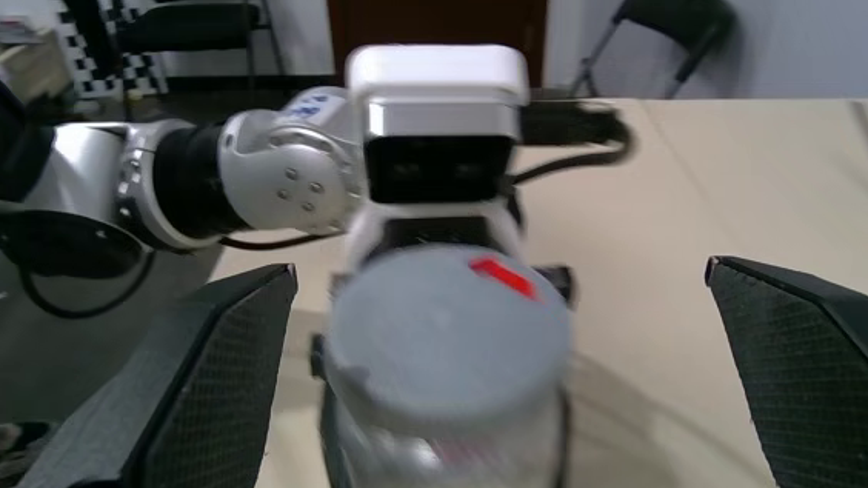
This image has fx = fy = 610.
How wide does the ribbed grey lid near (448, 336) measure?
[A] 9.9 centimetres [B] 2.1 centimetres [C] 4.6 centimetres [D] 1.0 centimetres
[C] 4.6 centimetres

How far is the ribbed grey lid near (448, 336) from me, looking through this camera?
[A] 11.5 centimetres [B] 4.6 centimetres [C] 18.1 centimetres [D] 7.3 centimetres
[A] 11.5 centimetres

